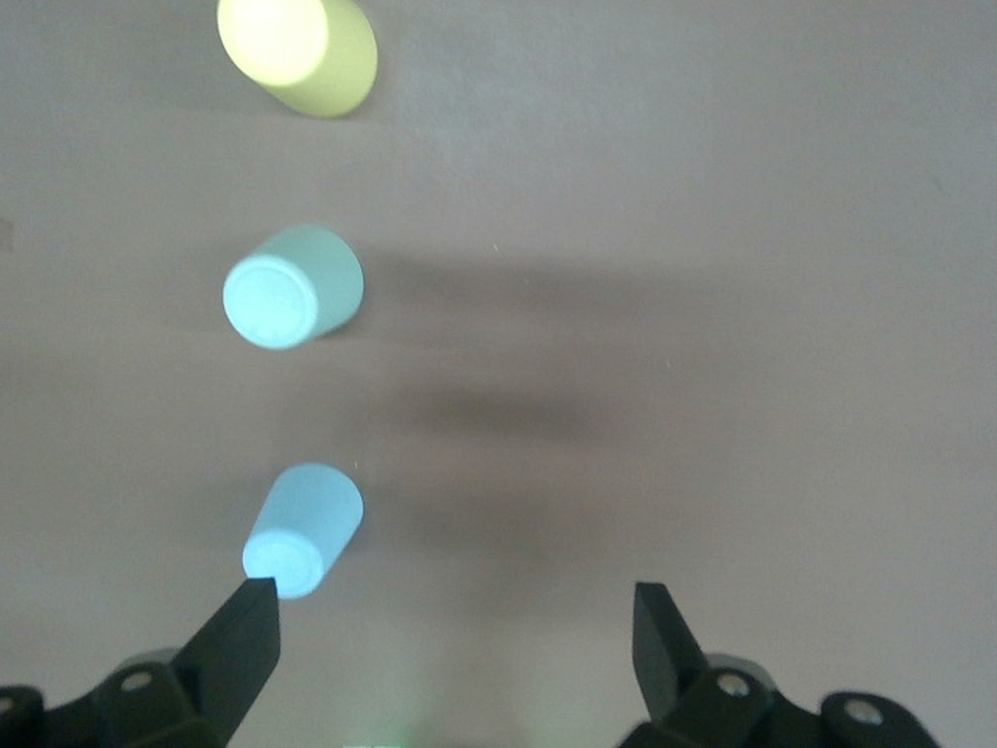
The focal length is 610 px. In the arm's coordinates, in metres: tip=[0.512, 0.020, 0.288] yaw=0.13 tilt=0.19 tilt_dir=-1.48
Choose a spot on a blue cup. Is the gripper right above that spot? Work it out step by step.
Blue cup: pixel (304, 529)
Where the gripper would land: (486, 337)
Offset right in the picture ~ -0.125 m
Offset up in the picture ~ -0.117 m
Picture right, in the arm's axes = (cos(yaw), sin(yaw)) = (cos(0.13), sin(0.13)) = (0.992, 0.130)
Picture up, in the arm's axes = (-sin(yaw), cos(yaw)) = (-0.130, 0.992)
Move = offset right * picture right + offset up * picture up = -0.125 * (0.992, 0.130) + (-0.117) * (-0.130, 0.992) = (-0.109, -0.132) m
Target = tip + move = (0.512, 0.020) + (-0.109, -0.132) = (0.403, -0.112) m
Length of the move = sqrt((-0.109)**2 + (-0.132)**2) = 0.171 m
Lined up (within 0.02 m)? 0.171 >= 0.02, so no
